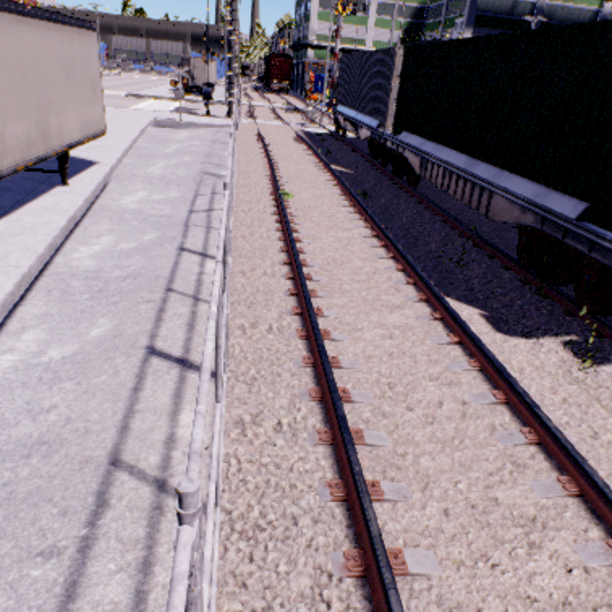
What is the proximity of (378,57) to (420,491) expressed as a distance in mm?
20203

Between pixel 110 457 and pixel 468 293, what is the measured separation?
657cm

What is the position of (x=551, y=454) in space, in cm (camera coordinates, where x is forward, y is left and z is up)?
(482, -236, -143)

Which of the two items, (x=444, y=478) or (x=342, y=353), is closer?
(x=444, y=478)

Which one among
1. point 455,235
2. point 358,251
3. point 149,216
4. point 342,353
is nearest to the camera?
point 342,353

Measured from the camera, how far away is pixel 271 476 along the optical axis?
435 cm

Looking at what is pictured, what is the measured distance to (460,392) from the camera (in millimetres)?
5835

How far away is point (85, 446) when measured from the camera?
4802 mm

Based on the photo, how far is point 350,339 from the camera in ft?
22.5

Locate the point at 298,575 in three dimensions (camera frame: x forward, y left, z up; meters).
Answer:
(3.43, 0.05, -1.88)

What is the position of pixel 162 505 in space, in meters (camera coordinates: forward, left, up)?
(4.11, 1.17, -1.65)

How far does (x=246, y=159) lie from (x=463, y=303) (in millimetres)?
14107

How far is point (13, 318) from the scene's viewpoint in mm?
7678

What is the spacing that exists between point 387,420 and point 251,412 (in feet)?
4.59

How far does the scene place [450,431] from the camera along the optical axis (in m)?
5.12

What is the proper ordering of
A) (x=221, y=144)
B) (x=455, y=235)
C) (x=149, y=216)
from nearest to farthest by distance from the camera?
(x=455, y=235), (x=149, y=216), (x=221, y=144)

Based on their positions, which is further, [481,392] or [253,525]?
[481,392]

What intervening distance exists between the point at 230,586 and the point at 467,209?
44.9 ft

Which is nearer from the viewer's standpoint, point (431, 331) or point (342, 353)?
point (342, 353)

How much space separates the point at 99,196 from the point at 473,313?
36.8 feet

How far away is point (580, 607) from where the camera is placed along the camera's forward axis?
132 inches

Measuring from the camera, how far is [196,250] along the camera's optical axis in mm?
10271

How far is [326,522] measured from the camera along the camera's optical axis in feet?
12.6
